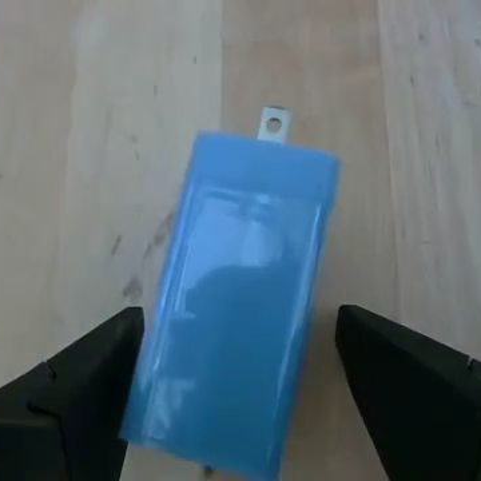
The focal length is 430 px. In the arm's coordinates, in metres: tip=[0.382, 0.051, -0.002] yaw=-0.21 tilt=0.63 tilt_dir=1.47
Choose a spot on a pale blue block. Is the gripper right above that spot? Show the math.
Pale blue block: pixel (229, 301)
Going straight down, the gripper lands at: (240, 320)
Offset right in the image ~ -0.002 m
Offset up in the image ~ 0.001 m
Image right, in the arm's axes = (cos(yaw), sin(yaw)) = (cos(-0.21), sin(-0.21)) = (0.978, -0.208)
Image up, in the arm's axes = (-sin(yaw), cos(yaw)) = (0.208, 0.978)
Move = offset right * image right + offset up * image up = -0.002 * (0.978, -0.208) + 0.001 * (0.208, 0.978) = (-0.002, 0.001) m
New position = tip + move = (0.382, 0.051) + (-0.002, 0.001) = (0.380, 0.052) m
Length of the move = sqrt((-0.002)**2 + 0.001**2) = 0.002 m
Lined up (within 0.02 m)? 0.002 < 0.02, so yes
